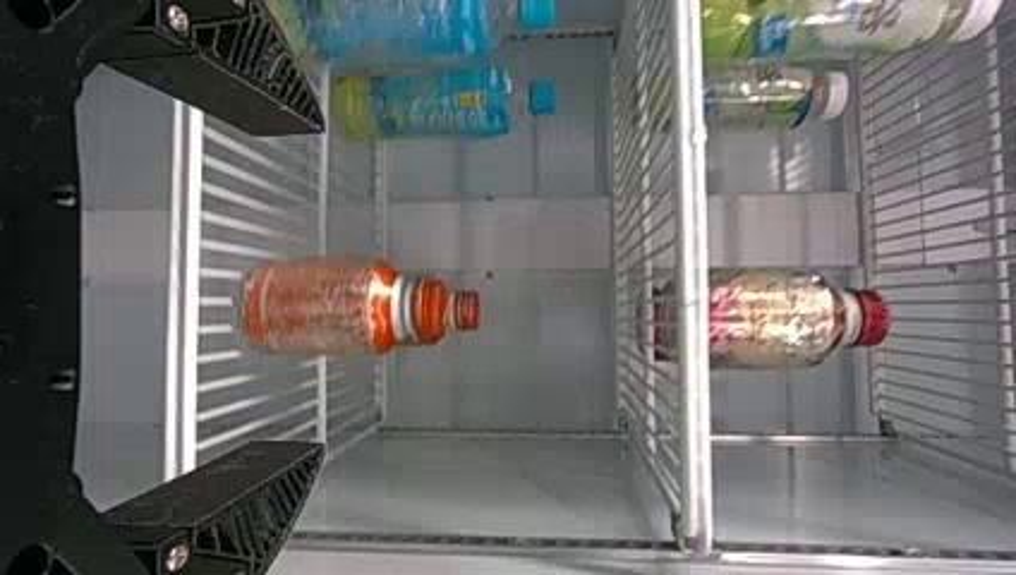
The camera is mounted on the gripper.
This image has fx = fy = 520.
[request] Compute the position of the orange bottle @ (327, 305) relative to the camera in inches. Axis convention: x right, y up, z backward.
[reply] (-4.7, -0.5, -12.9)
